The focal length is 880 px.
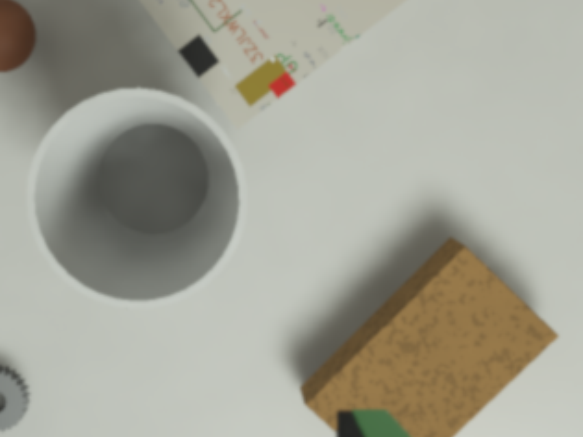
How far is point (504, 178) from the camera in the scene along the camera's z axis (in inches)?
17.12

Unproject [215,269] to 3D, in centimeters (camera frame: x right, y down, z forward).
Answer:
(-2.9, 1.9, 33.6)

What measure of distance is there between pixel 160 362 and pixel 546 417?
0.633ft

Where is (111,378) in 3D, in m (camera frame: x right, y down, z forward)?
(-0.089, 0.080, 0.433)

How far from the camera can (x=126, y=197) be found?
0.417 metres

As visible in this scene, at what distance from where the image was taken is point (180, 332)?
432 millimetres

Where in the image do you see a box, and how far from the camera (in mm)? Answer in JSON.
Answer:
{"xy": [434, 350], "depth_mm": 417}

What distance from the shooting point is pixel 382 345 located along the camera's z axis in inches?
16.33

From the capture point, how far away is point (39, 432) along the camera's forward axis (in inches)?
17.07

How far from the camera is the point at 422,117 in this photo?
0.428 metres

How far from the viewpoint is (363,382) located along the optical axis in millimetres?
417

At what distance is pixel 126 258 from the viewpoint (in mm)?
380
